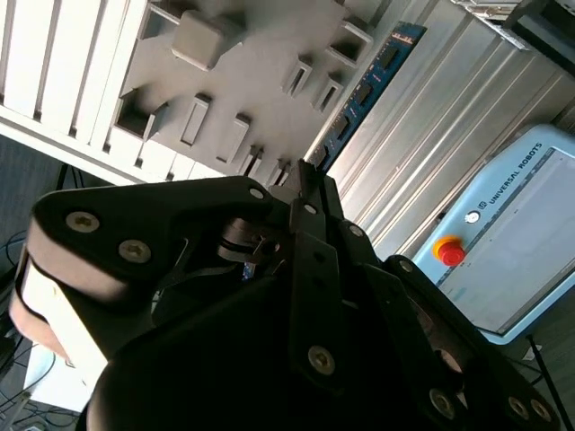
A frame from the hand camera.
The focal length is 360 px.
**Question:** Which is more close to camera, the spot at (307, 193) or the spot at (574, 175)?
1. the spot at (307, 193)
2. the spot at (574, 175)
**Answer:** 1

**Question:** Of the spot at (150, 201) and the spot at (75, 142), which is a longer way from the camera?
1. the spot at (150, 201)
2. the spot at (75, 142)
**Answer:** 2

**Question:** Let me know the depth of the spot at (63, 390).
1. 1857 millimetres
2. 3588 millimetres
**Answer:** 1

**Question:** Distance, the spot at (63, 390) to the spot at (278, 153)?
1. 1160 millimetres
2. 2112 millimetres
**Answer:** 2

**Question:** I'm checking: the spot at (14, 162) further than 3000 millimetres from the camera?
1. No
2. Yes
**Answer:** 1

